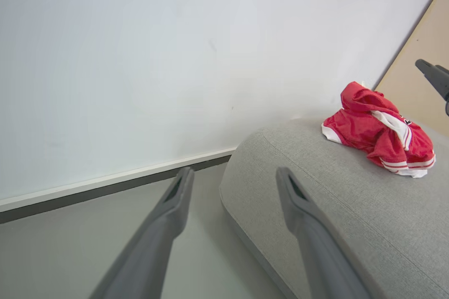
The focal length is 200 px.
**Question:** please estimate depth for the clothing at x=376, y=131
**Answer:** 15.8 in

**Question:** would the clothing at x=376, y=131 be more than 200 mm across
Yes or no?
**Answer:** no

